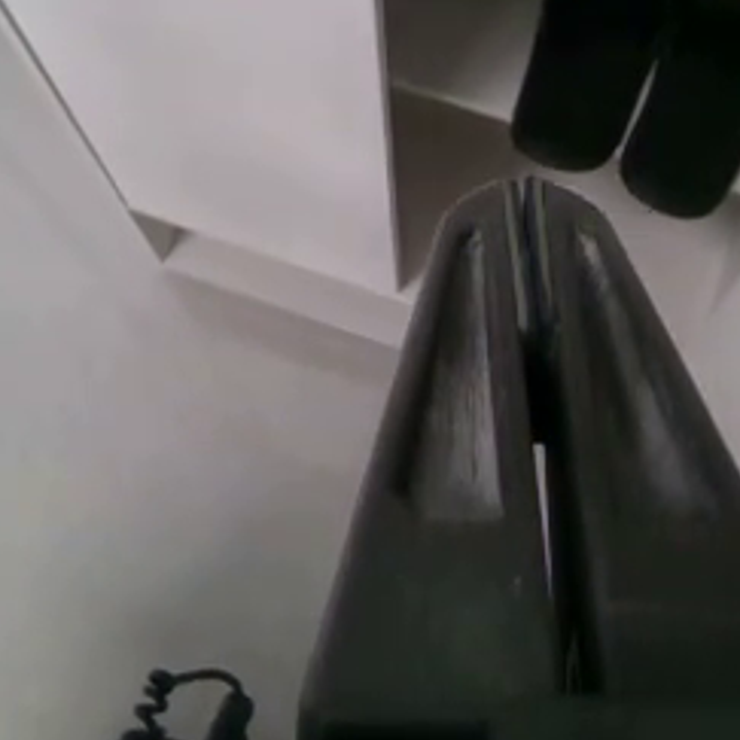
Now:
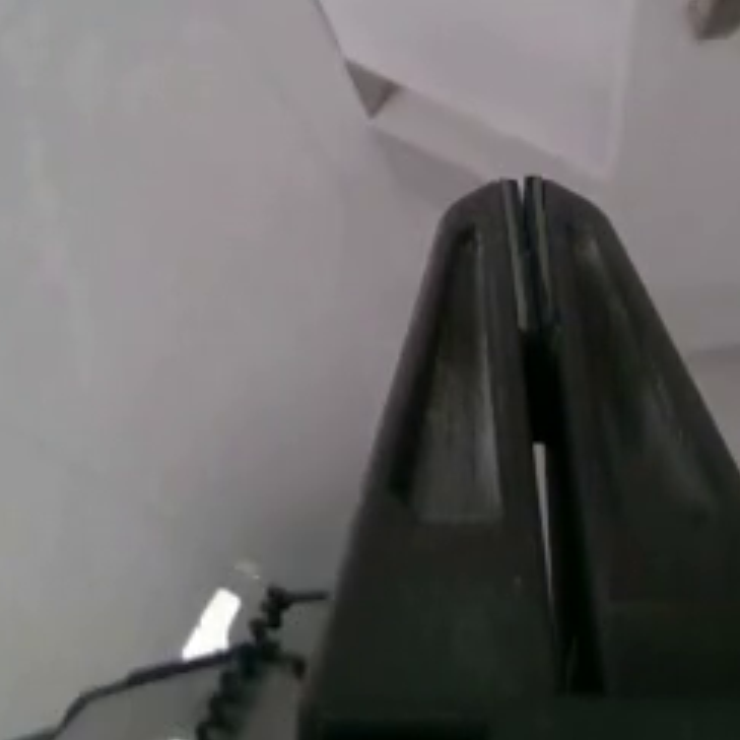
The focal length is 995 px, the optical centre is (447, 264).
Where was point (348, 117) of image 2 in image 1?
[140, 264]
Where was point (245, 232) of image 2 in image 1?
[41, 385]
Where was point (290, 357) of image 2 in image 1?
[98, 503]
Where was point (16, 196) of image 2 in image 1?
out of view
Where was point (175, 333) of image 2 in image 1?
out of view
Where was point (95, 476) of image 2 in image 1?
out of view
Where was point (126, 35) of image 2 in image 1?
out of view
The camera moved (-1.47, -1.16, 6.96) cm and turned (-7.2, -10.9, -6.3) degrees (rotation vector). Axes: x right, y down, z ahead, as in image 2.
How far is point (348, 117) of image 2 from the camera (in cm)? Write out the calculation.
Match in image 1: (140, 264)
Lens distortion: small
Without the rotation = (140, 264) rotated by (7.2, 10.9, 6.3) degrees = (345, 118)
Parallax in x = 345 - 348 = -3 px, too small to triangulate
Depth by eye ≈ 100.3 cm
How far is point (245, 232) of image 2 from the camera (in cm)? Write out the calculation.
Match in image 1: (41, 385)
Lens distortion: small
Without the rotation = (41, 385) rotated by (7.2, 10.9, 6.3) degrees = (246, 224)
Parallax in y = 224 - 232 = -8 px, too small to triangulate
Depth by eye ≈ 98.9 cm
